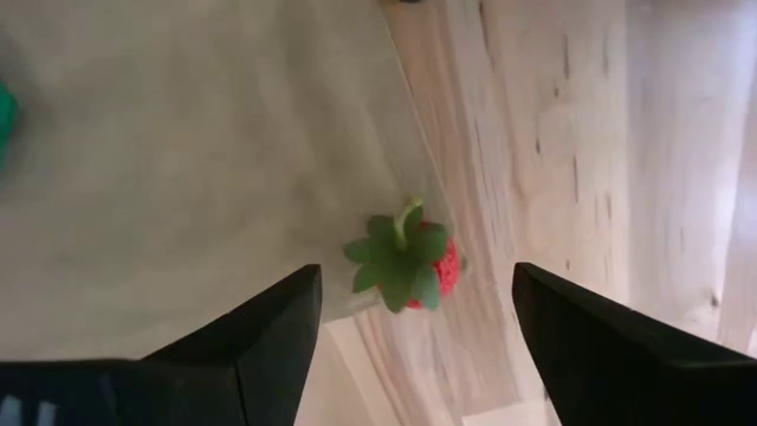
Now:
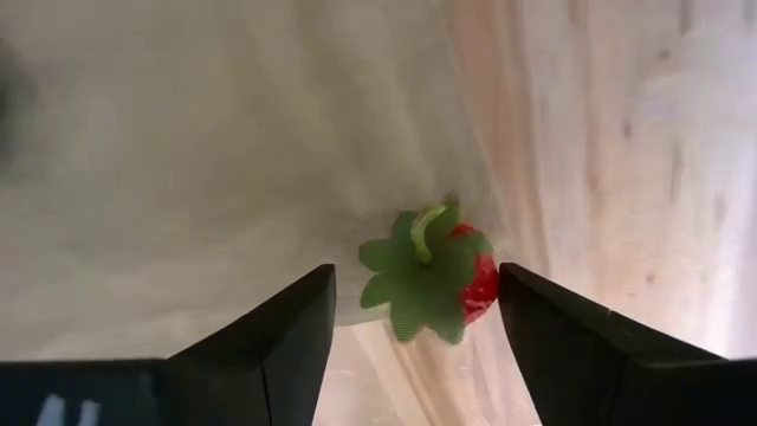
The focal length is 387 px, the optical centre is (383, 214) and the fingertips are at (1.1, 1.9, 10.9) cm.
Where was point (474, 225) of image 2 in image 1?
[434, 222]
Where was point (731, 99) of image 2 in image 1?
[604, 123]
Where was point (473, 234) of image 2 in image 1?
[438, 226]
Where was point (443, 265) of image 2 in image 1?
[417, 251]
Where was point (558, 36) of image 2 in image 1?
[484, 79]
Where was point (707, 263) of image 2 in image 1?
[606, 248]
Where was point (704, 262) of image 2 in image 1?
[603, 248]
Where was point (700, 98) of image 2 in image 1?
[584, 122]
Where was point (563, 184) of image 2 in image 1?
[496, 190]
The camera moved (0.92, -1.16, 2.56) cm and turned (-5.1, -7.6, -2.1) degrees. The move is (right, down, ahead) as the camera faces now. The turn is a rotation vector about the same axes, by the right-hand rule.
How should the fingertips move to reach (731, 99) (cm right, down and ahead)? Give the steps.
Match in image 1: (604, 123)
Lens distortion: small
Without the rotation = (604, 123) rotated by (5.1, 7.6, 2.1) degrees = (690, 85)
Shift in x = 690 − 731 = -41 px
Pixels from centre = 690 − 383 = 307 px
Depth = (focal length × move right − pixels from centre × move ahead) / shift = (387 × 0.92 − 307 × 2.56) / (-41) = (356.04 − 785.92) / (-41) = -429.88 / (-41) = 10.5 cm
Right of the camera ≈ 9.6 cm
Down from the camera ≈ -3.1 cm
Offset = (right, down, depth) − fingertips = (9.6, -3.1, 10.5) − (1.1, 1.9, 10.9) = (8.5, -5.0, -0.4) cm
Between the fingers? no
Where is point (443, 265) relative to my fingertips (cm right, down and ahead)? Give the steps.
Match in image 1: (417, 251)
Lens distortion: small
Without the rotation = (417, 251) rotated by (5.1, 7.6, 2.1) degrees = (469, 219)
Shift in y = 219 − 265 = -46 px
Pixels from centre = 219 − 214 = 5 px
Depth = (focal length × move down − pixels from centre × move ahead) / shift = (387 × (-1.16) − 5 × 2.56) / (-46) = (-448.92 − 12.8) / (-46) = -461.72 / (-46) = 10.0 cm
Right of the camera = (x − centre x) × depth / focal length = (443 − 383) × 10.0 / 387 = 1.6 cm
Down from the camera = (y − centre y) × depth / focal length = (265 − 214) × 10.0 / 387 = 1.3 cm
Offset = (right, down, depth) − fingertips = (1.6, 1.3, 10.0) − (1.1, 1.9, 10.9) = (0.5, -0.6, -0.9) cm
Between the fingers? yes
